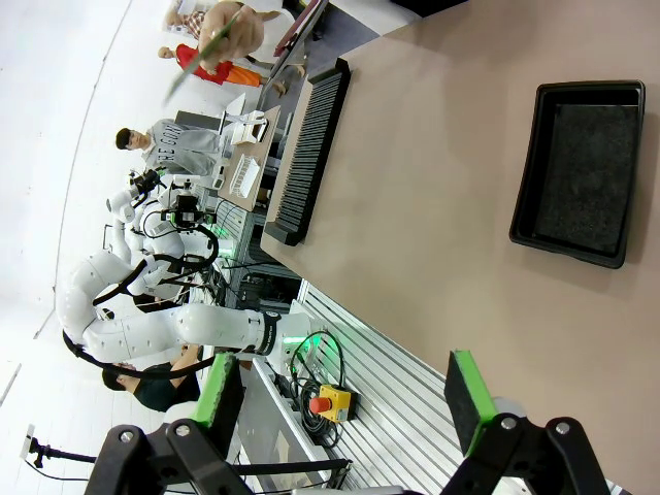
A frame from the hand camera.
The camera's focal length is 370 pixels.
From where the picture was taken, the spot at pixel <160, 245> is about 106.3 centimetres away.
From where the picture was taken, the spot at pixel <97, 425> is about 285.0 centimetres away.
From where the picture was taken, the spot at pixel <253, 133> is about 213.4 centimetres away.
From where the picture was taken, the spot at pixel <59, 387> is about 305.2 centimetres away.
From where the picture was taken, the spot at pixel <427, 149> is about 56.4 centimetres away.
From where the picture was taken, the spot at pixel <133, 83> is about 398.4 centimetres away.
